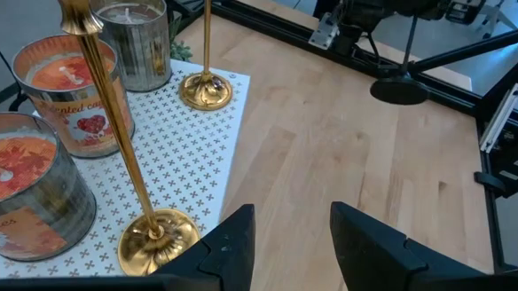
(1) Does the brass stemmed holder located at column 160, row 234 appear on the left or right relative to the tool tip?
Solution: Left for the brass stemmed holder located at column 160, row 234.
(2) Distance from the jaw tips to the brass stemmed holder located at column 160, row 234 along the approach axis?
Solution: That'd be 98 mm.
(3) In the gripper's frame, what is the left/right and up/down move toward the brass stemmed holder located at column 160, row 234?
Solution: Move 94 mm left and 77 mm down.
